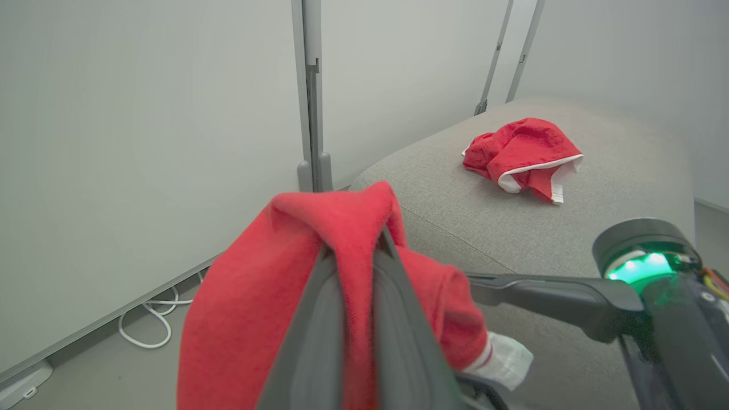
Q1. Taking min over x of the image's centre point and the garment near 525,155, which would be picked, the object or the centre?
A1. the centre

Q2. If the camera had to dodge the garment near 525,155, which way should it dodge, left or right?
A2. left

